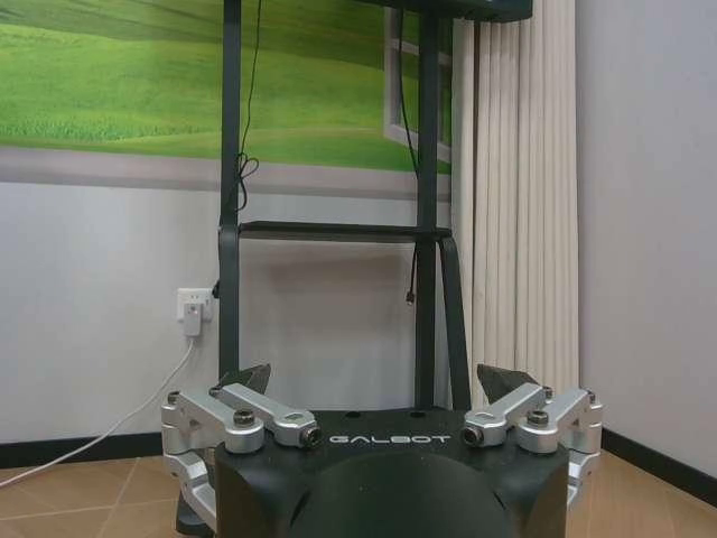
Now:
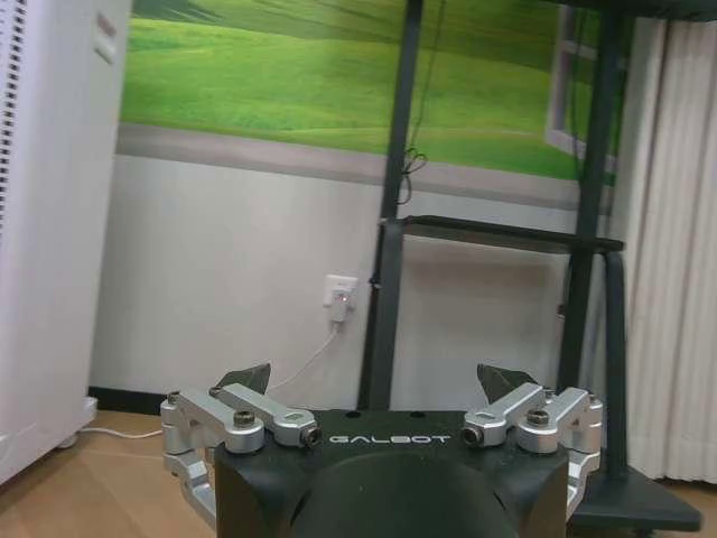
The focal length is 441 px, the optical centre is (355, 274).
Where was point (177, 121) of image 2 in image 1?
out of view
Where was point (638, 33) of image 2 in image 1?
[454, 32]
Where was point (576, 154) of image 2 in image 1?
[411, 146]
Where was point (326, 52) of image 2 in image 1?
[149, 53]
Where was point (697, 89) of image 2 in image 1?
[506, 83]
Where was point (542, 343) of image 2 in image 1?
[402, 329]
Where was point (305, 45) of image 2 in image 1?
[123, 46]
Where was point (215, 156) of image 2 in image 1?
[31, 172]
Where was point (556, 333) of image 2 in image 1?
[414, 318]
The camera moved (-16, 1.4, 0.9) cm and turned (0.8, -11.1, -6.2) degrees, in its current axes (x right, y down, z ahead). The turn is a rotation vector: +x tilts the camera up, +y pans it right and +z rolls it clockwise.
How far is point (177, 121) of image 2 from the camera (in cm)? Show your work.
In image 1: out of view, so can't triangulate
Depth by eye ≈ 115.9 cm
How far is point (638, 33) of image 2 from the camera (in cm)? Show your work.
In image 1: (454, 32)
Lens distortion: small
Corrected for the turn = (454, 32) rotated by (-0.8, 11.1, 6.2) degrees = (576, 41)
Shift in x = 576 - 638 = -62 px
Pixels from centre = 576 - 355 = 221 px
Depth = (focal length × move right - pixels from centre × move ahead) / shift = (441 × (-16) - 221 × 0.9) / (-62) = (-7056 - 198.9) / (-62) = -7254.9 / (-62) = 117.0 cm
